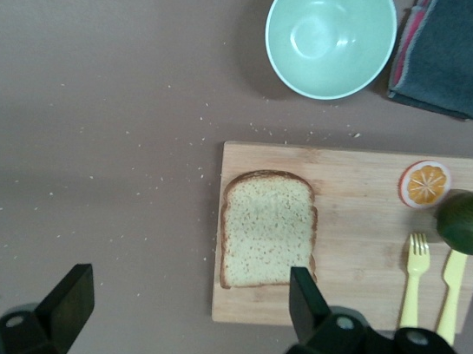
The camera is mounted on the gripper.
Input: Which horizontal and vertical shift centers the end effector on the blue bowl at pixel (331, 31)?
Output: The horizontal and vertical correction to target the blue bowl at pixel (331, 31) is 5 in right and 6 in up.
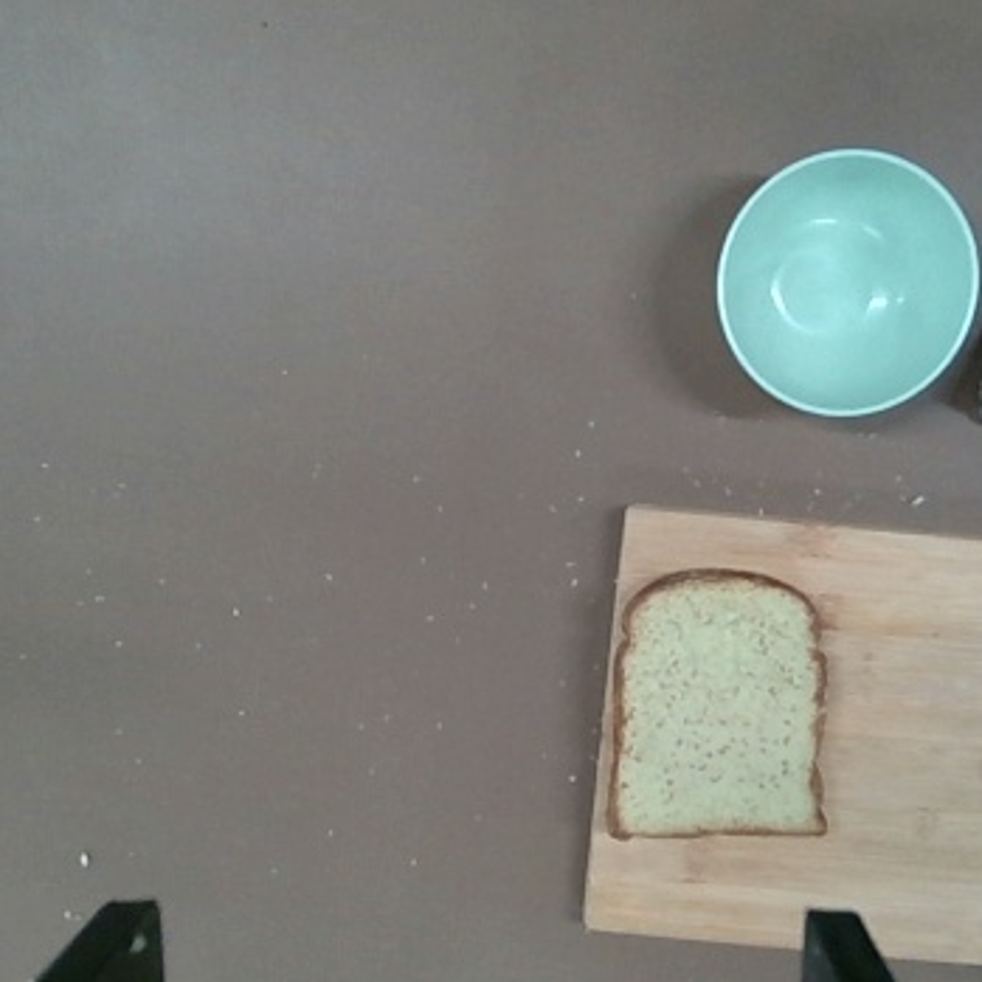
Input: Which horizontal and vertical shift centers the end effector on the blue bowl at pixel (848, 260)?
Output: The horizontal and vertical correction to target the blue bowl at pixel (848, 260) is 6 in right and 6 in up.
